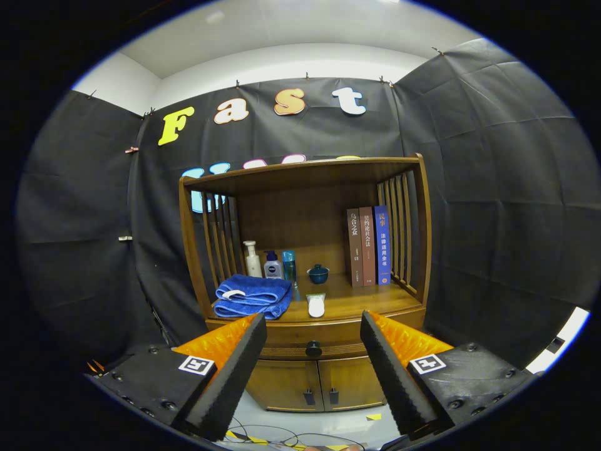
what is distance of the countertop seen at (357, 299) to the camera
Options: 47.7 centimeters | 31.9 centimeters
47.7 centimeters
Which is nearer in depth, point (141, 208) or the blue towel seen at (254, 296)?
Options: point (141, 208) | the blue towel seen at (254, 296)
the blue towel seen at (254, 296)
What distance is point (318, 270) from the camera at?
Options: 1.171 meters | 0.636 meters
0.636 meters
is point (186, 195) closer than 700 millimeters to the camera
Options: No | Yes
Yes
